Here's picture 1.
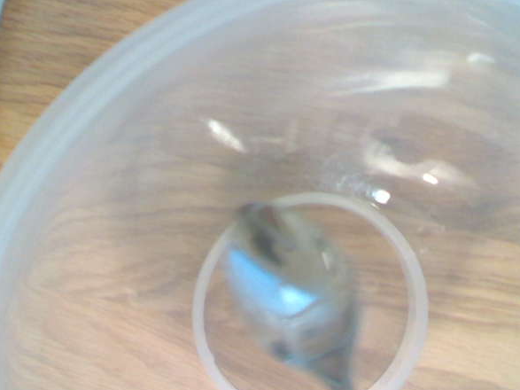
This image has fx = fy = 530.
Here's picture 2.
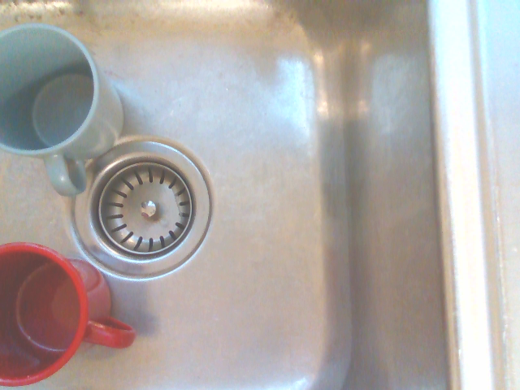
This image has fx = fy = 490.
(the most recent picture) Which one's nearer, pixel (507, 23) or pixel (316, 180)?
Pixel (507, 23)
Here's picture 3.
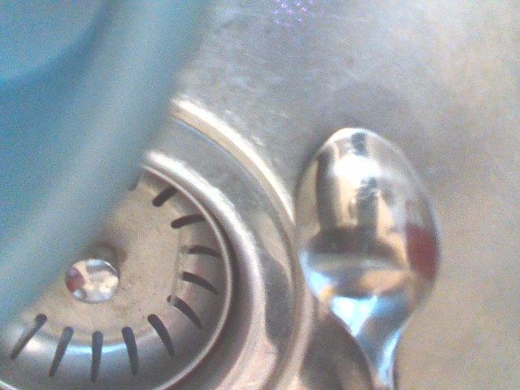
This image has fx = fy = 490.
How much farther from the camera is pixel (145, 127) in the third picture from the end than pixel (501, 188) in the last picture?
3.3 cm
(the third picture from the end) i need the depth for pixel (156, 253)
About 17.2 cm
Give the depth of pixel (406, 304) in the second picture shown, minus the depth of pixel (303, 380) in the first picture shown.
8.2 cm
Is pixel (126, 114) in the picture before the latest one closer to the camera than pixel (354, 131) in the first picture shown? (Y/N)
N
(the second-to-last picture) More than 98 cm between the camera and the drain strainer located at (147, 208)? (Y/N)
N
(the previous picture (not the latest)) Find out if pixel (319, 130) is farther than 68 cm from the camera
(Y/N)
N
